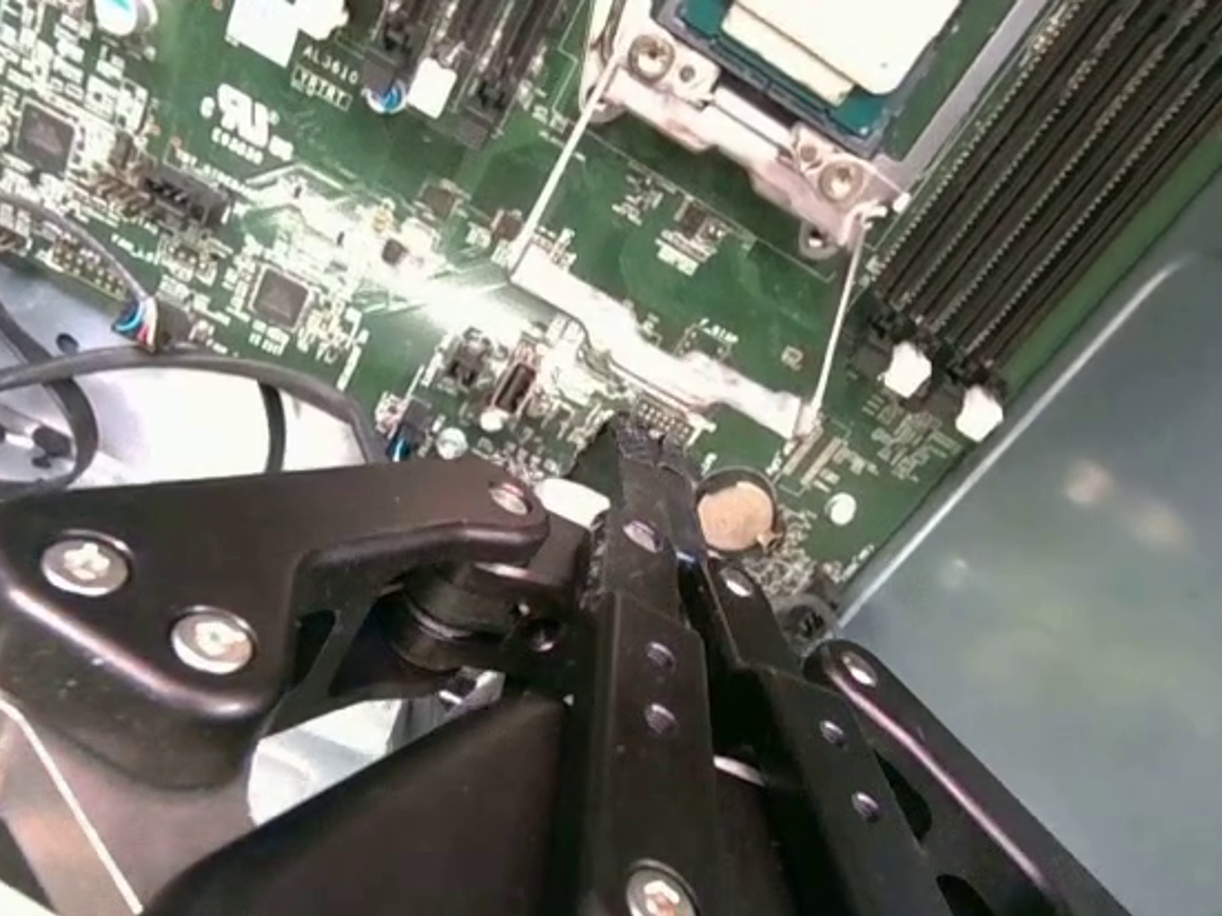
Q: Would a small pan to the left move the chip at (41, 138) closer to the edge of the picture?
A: no
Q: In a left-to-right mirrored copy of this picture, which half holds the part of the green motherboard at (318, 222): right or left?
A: right
